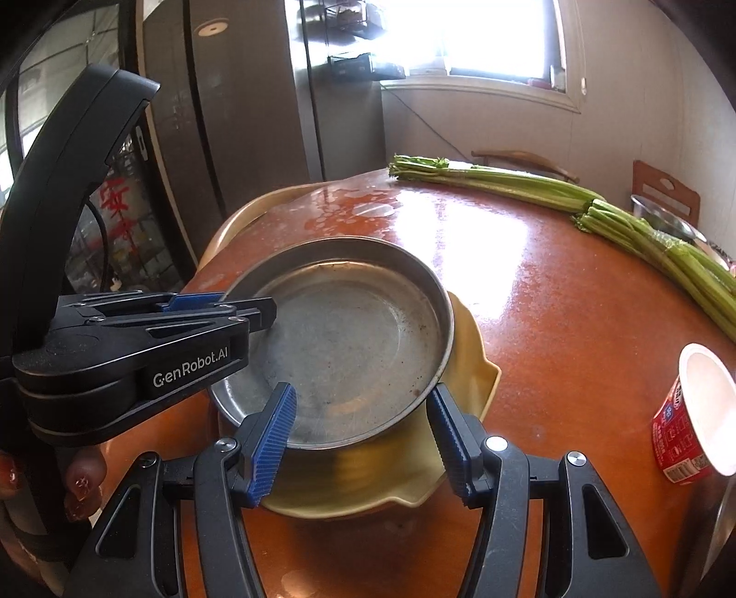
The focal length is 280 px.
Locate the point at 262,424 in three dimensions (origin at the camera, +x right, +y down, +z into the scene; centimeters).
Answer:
(-3.3, 3.7, 8.6)

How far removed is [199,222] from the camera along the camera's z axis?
115.8cm

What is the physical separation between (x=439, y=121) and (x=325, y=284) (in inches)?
49.16

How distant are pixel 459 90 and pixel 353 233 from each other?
3.683 ft

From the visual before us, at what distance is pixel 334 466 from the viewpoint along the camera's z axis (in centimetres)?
11.4

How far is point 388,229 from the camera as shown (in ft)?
1.10

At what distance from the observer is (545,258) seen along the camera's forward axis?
0.27m

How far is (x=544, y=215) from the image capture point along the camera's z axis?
36.3 cm

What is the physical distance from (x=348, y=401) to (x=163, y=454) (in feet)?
0.45

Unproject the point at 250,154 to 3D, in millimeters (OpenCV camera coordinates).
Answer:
(-375, -536, 790)

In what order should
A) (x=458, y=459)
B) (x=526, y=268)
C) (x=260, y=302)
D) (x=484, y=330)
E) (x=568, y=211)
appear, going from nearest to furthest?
(x=458, y=459)
(x=260, y=302)
(x=484, y=330)
(x=526, y=268)
(x=568, y=211)

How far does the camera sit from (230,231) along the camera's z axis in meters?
0.51

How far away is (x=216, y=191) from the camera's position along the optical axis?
38.26 inches

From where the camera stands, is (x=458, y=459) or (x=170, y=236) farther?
(x=170, y=236)

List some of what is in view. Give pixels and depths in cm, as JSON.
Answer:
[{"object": "steel plate", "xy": [343, 340], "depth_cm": 15.9}, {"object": "yellow bowl", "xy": [468, 368], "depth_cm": 13.1}]

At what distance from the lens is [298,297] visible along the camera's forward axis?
183 millimetres

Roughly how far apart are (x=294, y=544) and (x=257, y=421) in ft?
0.26

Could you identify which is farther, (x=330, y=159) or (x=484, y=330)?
(x=330, y=159)
